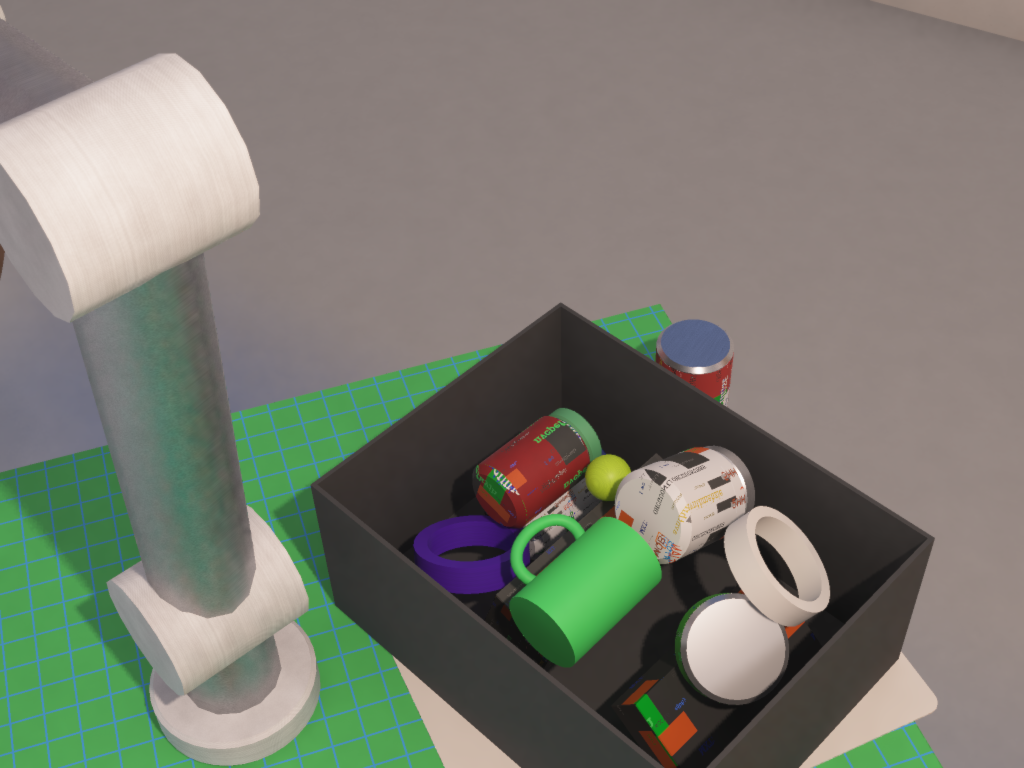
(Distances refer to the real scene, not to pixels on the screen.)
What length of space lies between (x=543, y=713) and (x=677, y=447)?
0.319 metres

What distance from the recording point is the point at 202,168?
74.0cm

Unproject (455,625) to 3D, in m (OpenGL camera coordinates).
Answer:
(-0.044, -0.187, -1.092)

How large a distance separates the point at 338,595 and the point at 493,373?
9.52 inches

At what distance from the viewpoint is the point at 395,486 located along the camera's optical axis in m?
1.243

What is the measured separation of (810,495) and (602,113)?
205.6cm

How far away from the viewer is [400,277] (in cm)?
275.2

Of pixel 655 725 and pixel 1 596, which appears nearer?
pixel 655 725

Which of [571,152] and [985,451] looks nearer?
[985,451]

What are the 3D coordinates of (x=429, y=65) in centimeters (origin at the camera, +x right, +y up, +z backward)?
(-19.1, 73.9, -326.5)

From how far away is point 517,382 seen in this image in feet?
4.286

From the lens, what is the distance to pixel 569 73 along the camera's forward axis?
322.5 centimetres

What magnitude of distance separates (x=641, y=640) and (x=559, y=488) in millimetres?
156

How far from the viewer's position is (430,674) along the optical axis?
1.193 meters

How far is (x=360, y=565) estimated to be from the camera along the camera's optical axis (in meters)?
1.172

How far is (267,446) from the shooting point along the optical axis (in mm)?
1416
